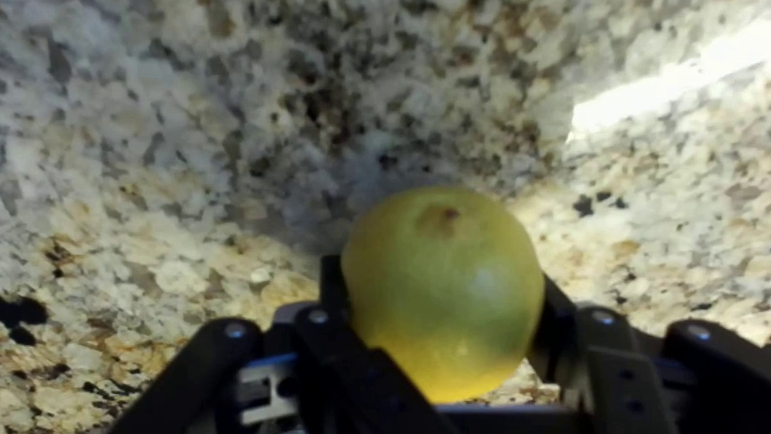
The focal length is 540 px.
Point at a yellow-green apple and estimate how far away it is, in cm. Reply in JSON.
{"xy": [444, 295], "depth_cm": 12.5}
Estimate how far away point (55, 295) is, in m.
0.198
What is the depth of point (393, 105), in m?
0.149
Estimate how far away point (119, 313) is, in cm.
20.3
